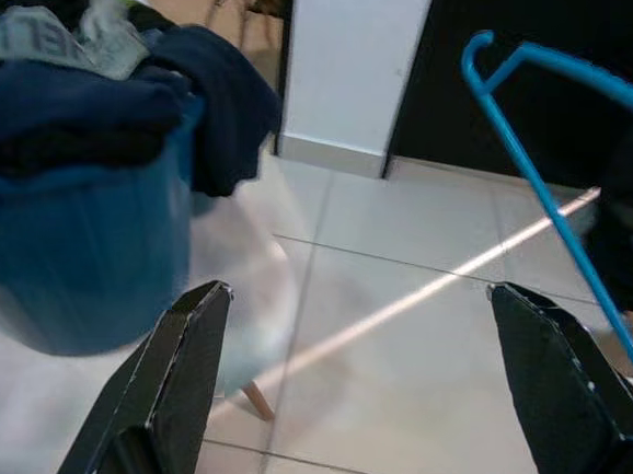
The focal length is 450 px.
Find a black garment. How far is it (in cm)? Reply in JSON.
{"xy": [243, 107], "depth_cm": 41.9}
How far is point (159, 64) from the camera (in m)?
0.369
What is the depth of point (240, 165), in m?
0.463
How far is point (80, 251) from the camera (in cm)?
34.3
